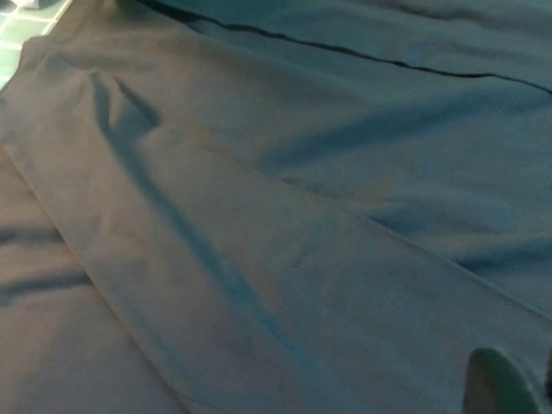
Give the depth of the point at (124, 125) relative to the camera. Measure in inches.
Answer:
20.9in.
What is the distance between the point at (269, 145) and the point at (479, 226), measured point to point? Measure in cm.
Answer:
17.0cm.
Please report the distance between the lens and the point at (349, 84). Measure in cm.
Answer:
50.9cm.
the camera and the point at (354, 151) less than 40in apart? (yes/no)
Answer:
Yes.
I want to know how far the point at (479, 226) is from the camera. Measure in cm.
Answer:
42.2cm.
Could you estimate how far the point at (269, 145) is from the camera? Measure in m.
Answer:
0.489m.
